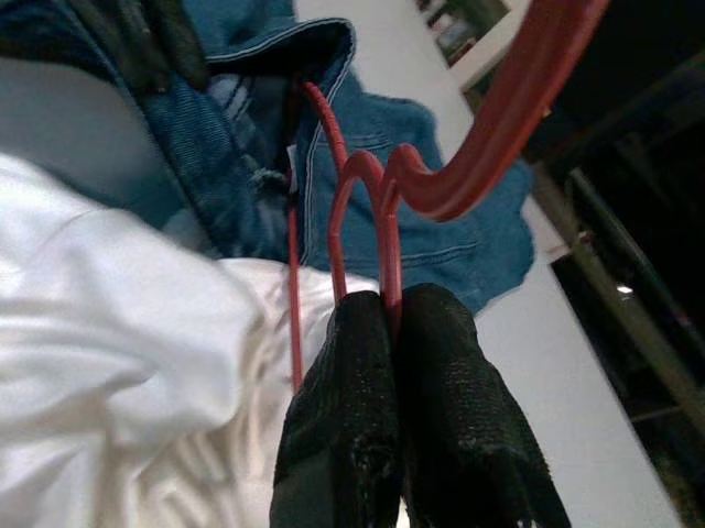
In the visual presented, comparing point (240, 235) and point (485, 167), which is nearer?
point (485, 167)

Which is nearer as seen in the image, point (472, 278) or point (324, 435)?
point (324, 435)

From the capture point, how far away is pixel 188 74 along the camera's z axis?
0.20 m

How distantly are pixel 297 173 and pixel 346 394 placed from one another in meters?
0.20

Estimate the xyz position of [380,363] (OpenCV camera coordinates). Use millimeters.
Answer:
(4, 16, 67)

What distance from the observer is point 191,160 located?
8.30 inches

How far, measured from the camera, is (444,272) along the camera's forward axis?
0.33 m

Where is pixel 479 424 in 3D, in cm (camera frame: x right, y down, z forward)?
(1.6, 2.1, 5.8)

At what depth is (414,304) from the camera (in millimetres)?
83

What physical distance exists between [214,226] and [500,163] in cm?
18.7

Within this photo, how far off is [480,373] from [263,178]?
0.20 metres

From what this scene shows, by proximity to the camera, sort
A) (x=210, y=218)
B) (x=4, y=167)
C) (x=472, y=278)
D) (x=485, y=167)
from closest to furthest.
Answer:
(x=485, y=167) → (x=4, y=167) → (x=210, y=218) → (x=472, y=278)

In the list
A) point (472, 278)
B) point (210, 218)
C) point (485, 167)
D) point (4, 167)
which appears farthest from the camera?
point (472, 278)

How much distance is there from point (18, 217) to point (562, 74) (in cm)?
16.1

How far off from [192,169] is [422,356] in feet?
0.58

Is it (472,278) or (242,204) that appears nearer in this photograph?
(242,204)

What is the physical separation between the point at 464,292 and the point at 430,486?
29.0 centimetres

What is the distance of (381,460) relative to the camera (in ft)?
0.18

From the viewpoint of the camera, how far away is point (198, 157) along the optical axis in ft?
0.70

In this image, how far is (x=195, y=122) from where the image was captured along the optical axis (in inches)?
8.19

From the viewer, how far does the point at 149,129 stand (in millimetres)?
199

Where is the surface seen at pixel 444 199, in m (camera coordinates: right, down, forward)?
(0.013, -0.008, 0.061)

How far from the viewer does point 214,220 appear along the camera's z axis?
0.22 m
